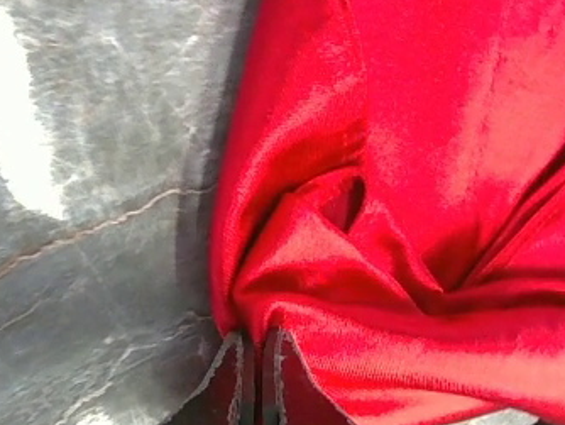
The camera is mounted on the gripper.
Which of the spot at (126, 102) and the spot at (394, 68) is at the greater distance from the camera?
the spot at (394, 68)

Estimate depth: the spot at (335, 58). [centimeters]
14.7 cm

Give me the range from the camera to the spot at (68, 83). [centimeters]
11.9 cm

Guess how far the spot at (43, 312) is from the lens. [centimeters]
12.6 cm

What is the Euclidean distance between the spot at (43, 312) and the spot at (394, 68) (centimeters)?
10.5 cm

What depth does the camera see the spot at (149, 419) at (centimeters)?
15.1 cm

Not the pixel distance, the real one: how far is the spot at (68, 83) from the spot at (335, 58) (centimeters)?
5.8 cm

How far from the camera would you say the spot at (498, 314) is (centimeters)?
20.9 cm

